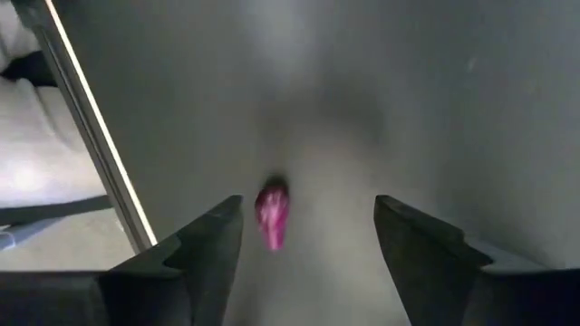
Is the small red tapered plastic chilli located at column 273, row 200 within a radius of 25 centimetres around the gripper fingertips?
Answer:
Yes.
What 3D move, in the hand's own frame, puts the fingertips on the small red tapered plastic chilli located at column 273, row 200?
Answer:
Left: 2.1 centimetres, down: 4.7 centimetres and forward: 9.6 centimetres.
